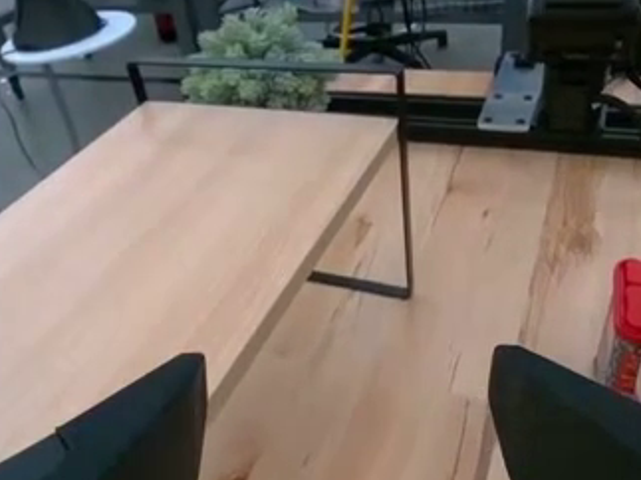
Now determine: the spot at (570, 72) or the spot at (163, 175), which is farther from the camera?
The spot at (570, 72)
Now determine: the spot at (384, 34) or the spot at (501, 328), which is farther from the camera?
The spot at (384, 34)
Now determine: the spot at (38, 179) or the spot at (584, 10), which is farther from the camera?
The spot at (38, 179)
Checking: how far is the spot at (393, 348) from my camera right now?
45.0 cm
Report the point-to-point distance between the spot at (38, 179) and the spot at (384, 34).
148.4 cm
